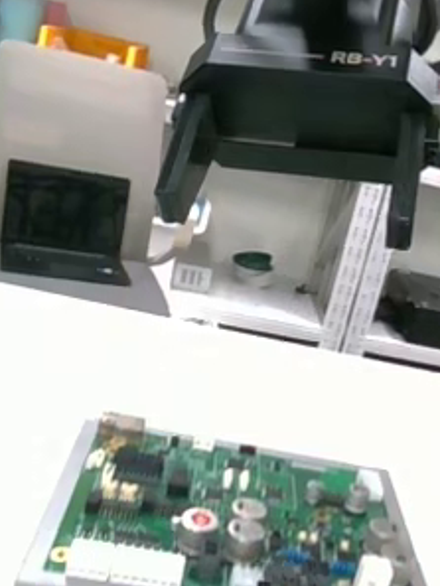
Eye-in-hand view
distance from the surface at [8, 397] to the board seen at [227, 519]?
Answer: 45.3 centimetres.
Checking: how far is the board seen at [227, 519] from my camera right now?
Answer: 39.9 centimetres.
Tell me which of the surface at [371, 178] and the surface at [16, 535] is more distant from the lens.
Answer: The surface at [16, 535].
